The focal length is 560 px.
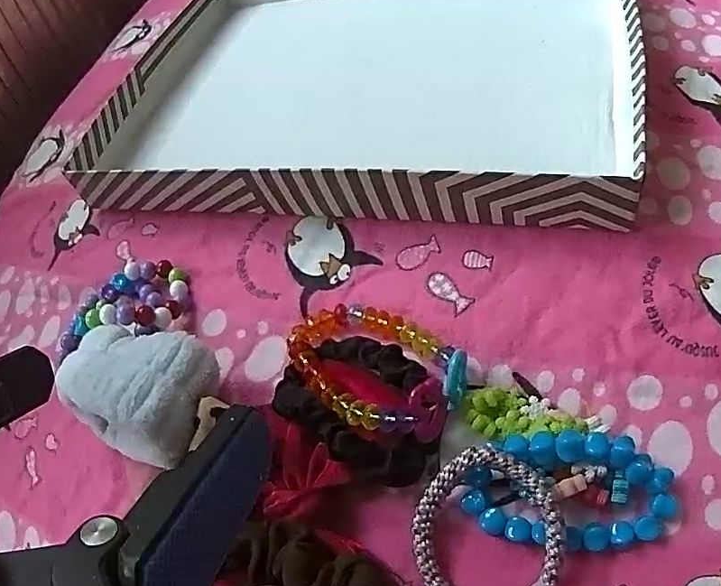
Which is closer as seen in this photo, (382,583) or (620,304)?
(382,583)

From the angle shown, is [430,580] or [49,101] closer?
[430,580]

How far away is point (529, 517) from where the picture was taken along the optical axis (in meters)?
0.18

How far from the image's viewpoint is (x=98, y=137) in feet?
1.10

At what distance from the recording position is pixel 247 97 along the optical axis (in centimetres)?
35.2

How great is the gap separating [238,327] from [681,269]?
202 millimetres

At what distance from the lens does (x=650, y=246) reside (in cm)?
21.9

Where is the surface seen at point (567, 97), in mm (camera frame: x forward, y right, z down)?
(277, 111, -108)

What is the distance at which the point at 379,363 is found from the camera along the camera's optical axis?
0.716 feet

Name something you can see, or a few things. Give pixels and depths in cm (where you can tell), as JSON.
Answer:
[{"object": "black scrunchie", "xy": [346, 438], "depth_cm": 19.3}, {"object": "striped shallow box", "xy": [363, 192], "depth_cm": 24.7}, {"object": "woven white-and-purple bangle", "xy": [489, 535]}]

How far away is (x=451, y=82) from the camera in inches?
12.06

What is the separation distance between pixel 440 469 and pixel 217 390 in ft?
0.31

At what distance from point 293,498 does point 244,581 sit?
0.04m

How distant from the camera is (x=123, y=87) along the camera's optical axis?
0.35m

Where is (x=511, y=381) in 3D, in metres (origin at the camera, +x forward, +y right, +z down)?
(0.209, 0.058, 0.035)

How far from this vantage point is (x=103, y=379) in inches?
8.18

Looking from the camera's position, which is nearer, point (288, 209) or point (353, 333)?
point (353, 333)

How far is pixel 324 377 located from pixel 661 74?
25.3cm
